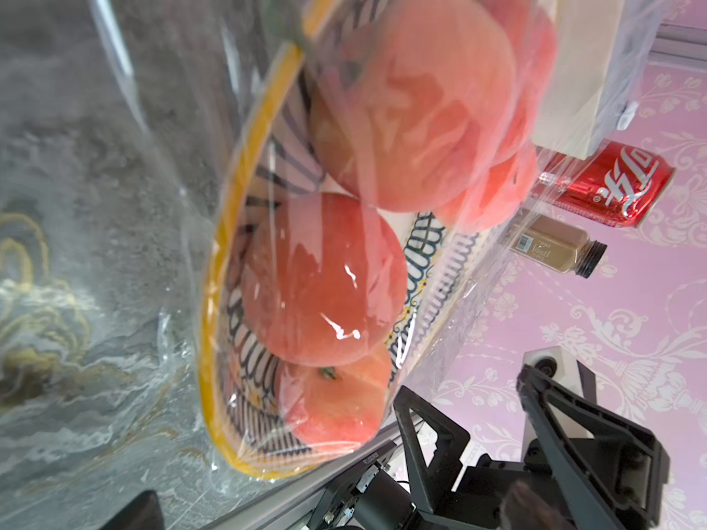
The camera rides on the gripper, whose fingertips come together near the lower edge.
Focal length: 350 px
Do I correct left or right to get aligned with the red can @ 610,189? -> Hmm, right.
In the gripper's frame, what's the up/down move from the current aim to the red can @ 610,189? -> I'd say 0.034m up.
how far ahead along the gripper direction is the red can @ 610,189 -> The red can @ 610,189 is 0.261m ahead.
